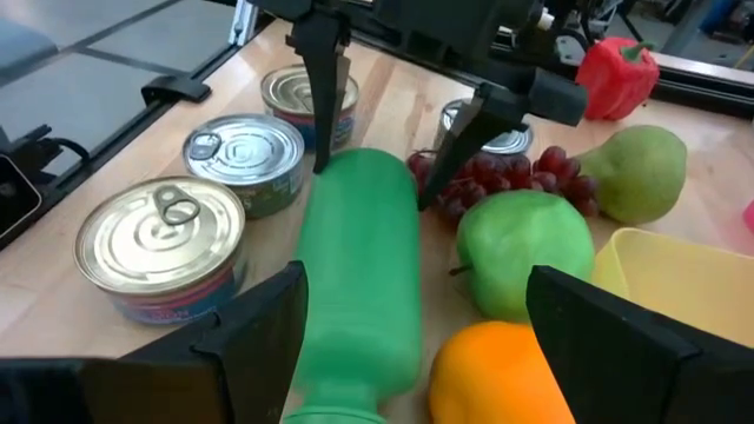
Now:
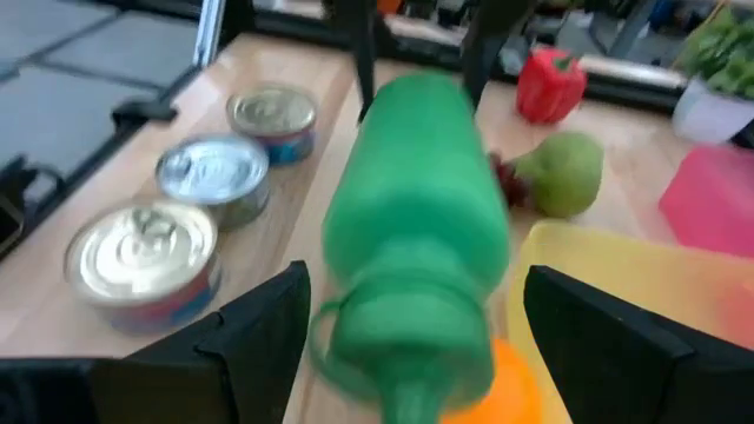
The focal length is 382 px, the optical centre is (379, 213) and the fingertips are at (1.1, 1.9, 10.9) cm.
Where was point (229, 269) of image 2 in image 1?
[255, 260]
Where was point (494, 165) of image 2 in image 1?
[557, 162]
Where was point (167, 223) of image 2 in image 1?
[191, 206]
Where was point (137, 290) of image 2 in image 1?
[153, 278]
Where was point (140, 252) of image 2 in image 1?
[160, 236]
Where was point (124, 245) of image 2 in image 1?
[143, 228]
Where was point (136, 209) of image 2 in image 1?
[157, 189]
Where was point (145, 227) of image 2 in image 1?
[166, 210]
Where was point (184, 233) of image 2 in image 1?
[209, 218]
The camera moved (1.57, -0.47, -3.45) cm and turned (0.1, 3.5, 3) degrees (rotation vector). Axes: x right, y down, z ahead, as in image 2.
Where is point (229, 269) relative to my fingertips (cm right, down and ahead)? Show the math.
Same point in image 1: (255, 260)
Lens distortion: small
With the camera's turn undone = (255, 260) rotated by (-0.1, -3.5, -3) degrees = (231, 269)
Disparity in x = 231 − 229 = 2 px, too small to triangulate
Estimated depth ≈ 28.3 cm
Right of the camera = (x − centre x) × depth ÷ focal length = (229 − 379) × 28.3 ÷ 382 = -11.1 cm
Down from the camera = (y − centre y) × depth ÷ focal length = (269 − 213) × 28.3 ÷ 382 = 4.1 cm
From the fingertips = (right, down, depth) − fingertips = (-11.1, 4.1, 28.3) − (1.1, 1.9, 10.9) = (-12.2, 2.2, 17.4) cm
Between the fingers? no
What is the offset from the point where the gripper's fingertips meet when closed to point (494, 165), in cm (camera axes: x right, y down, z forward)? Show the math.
Same point in image 1: (557, 162)
Lens distortion: small
With the camera's turn undone = (557, 162) rotated by (-0.1, -3.5, -3) degrees = (527, 156)
Disparity in x = 527 − 494 = 33 px
Pixels from centre = 527 − 379 = 148 px
Depth = (focal length × move right − pixels from centre × move ahead) ÷ disparity = (382 × 1.57 − 148 × (-3.45)) ÷ 33 = (599.74 − (-510.6)) ÷ 33 = 1110.34 ÷ 33 = 33.6 cm
Right of the camera = (x − centre x) × depth ÷ focal length = (494 − 379) × 33.6 ÷ 382 = 10.1 cm
Down from the camera = (y − centre y) × depth ÷ focal length = (165 − 213) × 33.6 ÷ 382 = -4.2 cm
From the fingertips = (right, down, depth) − fingertips = (10.1, -4.2, 33.6) − (1.1, 1.9, 10.9) = (9.0, -6.1, 22.7) cm
Between the fingers? no
